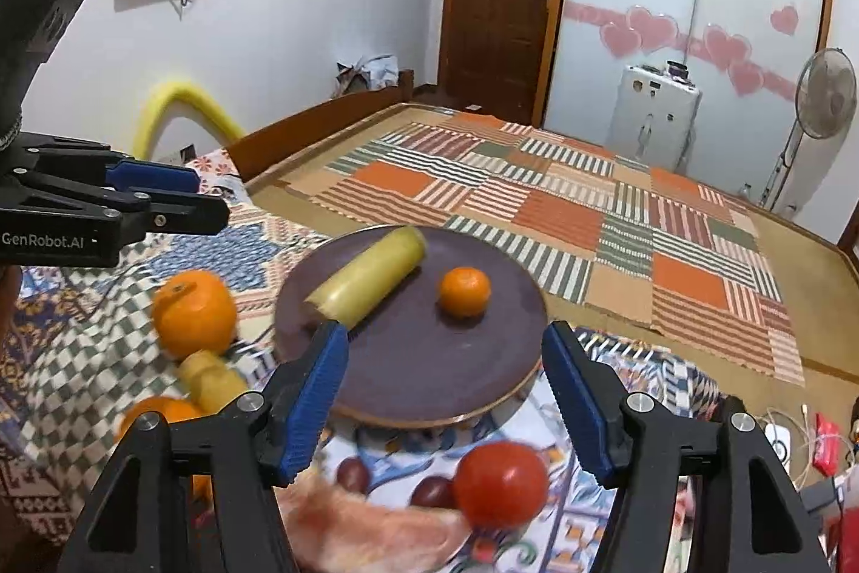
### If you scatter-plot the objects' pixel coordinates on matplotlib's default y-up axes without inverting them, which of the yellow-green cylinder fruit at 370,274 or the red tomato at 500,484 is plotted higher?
The red tomato

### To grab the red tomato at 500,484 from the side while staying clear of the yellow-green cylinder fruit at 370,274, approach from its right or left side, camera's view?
Right

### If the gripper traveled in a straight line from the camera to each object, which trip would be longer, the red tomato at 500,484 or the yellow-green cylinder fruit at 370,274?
The yellow-green cylinder fruit

